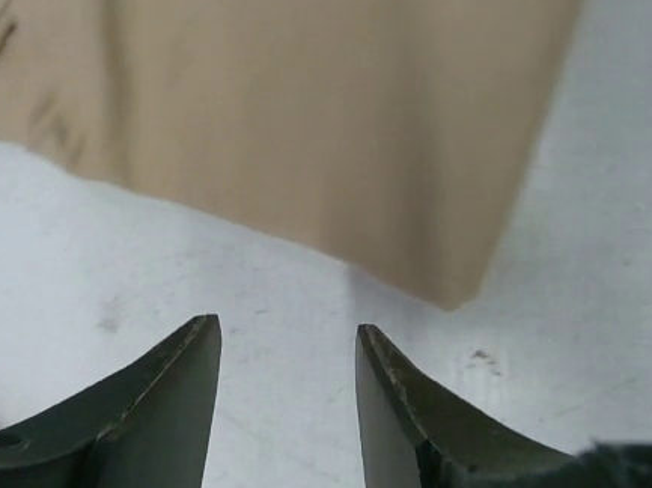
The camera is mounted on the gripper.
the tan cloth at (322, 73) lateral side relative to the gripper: right
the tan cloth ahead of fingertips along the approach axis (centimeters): 12.1
